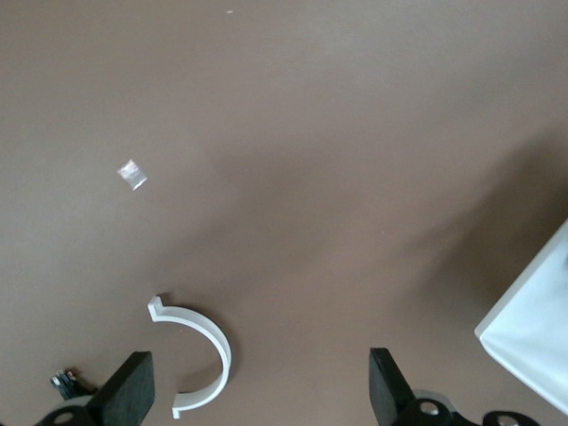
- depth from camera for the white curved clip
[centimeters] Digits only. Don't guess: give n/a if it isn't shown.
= 49.6
